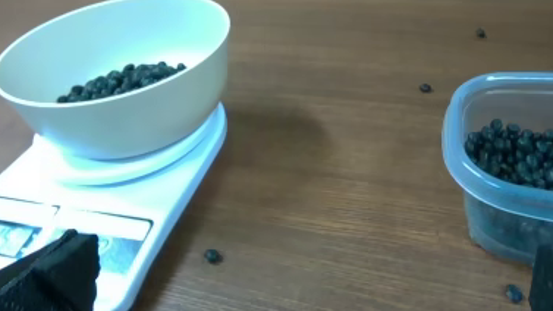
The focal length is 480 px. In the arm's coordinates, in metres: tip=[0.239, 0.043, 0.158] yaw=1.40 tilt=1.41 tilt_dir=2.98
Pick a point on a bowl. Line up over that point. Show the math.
Bowl: pixel (132, 113)
Where the gripper would land: below the picture
Error right in the picture: about -0.122 m
Error up in the picture: about 0.177 m
Picture right, in the arm's axes = (cos(yaw), sin(yaw)) = (cos(1.40), sin(1.40)) = (0.170, 0.985)
Picture up, in the arm's axes = (-sin(yaw), cos(yaw)) = (-0.985, 0.170)
Move = error right * picture right + error up * picture up = -0.122 * (0.170, 0.985) + 0.177 * (-0.985, 0.170) = (-0.195, -0.090) m
Goal = tip + move = (0.239, 0.043) + (-0.195, -0.090) = (0.044, -0.047) m
Distance to move = sqrt((-0.195)^2 + (-0.090)^2) = 0.215 m
Lined up before the move (within 0.02 m)? 0.215 >= 0.02, so no
